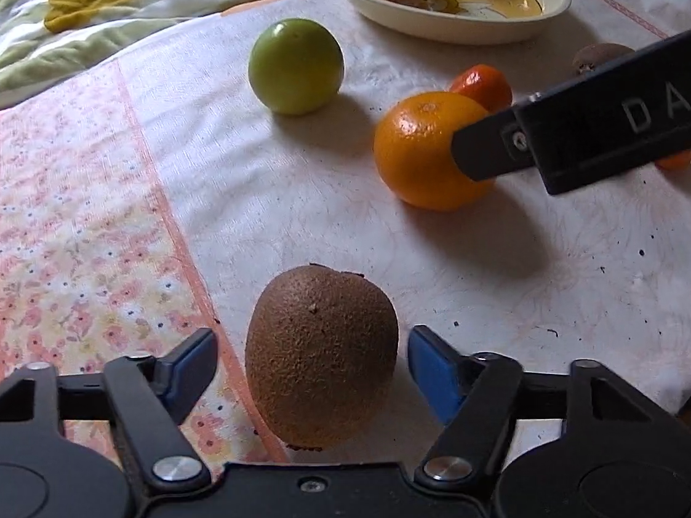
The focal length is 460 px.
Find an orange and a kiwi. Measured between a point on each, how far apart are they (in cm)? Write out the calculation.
Orange: pixel (413, 137), depth ≈ 18.6 cm
Kiwi: pixel (321, 345), depth ≈ 12.4 cm
Offset across the image ≈ 8.1 cm
Depth offset = 18.6 - 12.4 = 6.2 cm
Total distance = √(offset across the image² + depth offset²) = √(8.1² + 6.2²) = 10.2 cm
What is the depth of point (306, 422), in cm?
12.5
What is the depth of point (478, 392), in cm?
8.5
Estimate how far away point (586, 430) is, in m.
0.065
